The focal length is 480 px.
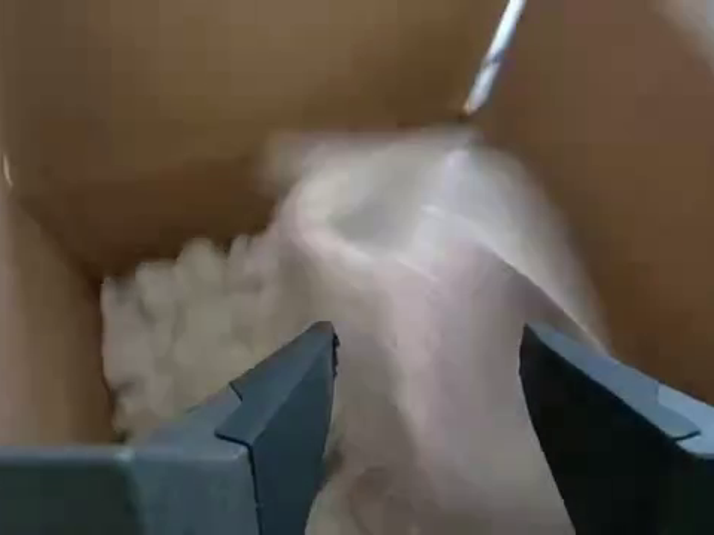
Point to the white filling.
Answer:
(176, 318)

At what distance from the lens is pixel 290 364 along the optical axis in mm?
83

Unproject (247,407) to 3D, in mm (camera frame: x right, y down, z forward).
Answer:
(-15, 19, 68)

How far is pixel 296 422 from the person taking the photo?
7.6cm

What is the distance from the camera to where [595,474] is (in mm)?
73

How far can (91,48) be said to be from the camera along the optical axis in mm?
172

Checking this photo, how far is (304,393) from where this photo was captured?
0.080 m

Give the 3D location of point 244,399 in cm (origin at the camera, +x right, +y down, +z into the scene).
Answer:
(-1.6, 1.9, 7.1)

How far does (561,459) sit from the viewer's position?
8.4 cm

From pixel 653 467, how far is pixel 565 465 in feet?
0.082

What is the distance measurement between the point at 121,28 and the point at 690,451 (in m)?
0.196

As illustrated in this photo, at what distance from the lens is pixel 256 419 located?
6.5 centimetres

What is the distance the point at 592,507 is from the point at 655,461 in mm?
20

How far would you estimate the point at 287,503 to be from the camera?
7.4cm
